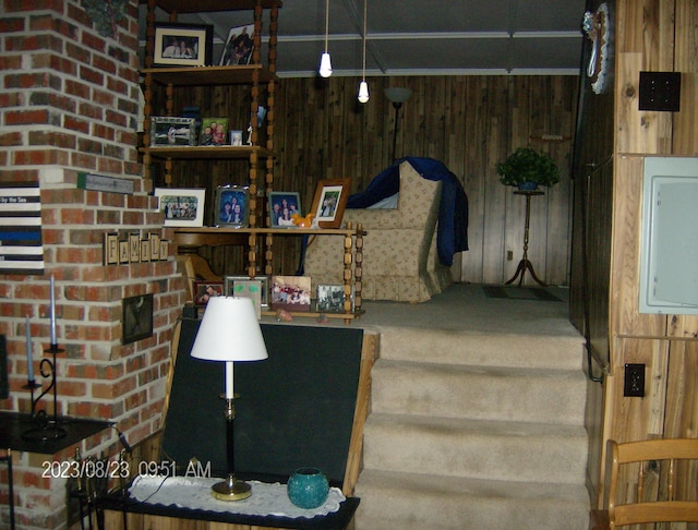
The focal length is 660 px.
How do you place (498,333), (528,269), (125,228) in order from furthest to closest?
1. (528,269)
2. (498,333)
3. (125,228)

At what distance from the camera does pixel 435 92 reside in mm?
7348

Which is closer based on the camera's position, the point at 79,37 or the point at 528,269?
the point at 79,37

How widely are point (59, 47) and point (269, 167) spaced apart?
1770 millimetres

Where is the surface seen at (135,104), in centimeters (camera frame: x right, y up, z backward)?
(-102, 77, -312)

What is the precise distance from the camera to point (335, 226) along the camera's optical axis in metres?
3.89

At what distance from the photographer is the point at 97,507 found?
2.47 m

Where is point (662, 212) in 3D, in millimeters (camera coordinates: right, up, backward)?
(1152, 194, -2408)

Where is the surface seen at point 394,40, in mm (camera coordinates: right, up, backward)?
(423, 2095, -6125)

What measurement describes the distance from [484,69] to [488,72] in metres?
0.07

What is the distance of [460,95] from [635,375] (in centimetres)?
536

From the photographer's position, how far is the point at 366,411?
124 inches

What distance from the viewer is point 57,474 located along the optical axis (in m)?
2.48

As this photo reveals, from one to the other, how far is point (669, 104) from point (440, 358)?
167cm

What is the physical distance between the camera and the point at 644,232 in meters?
2.44

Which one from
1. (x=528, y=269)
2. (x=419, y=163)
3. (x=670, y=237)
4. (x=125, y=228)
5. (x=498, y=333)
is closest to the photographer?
(x=670, y=237)

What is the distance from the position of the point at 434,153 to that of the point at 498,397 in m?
4.64

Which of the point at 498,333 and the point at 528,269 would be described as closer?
the point at 498,333

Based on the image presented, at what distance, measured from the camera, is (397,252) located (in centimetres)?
480

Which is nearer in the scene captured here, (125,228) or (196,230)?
(125,228)

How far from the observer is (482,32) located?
5836mm

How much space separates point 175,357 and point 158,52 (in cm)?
186

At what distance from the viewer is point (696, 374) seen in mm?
2439
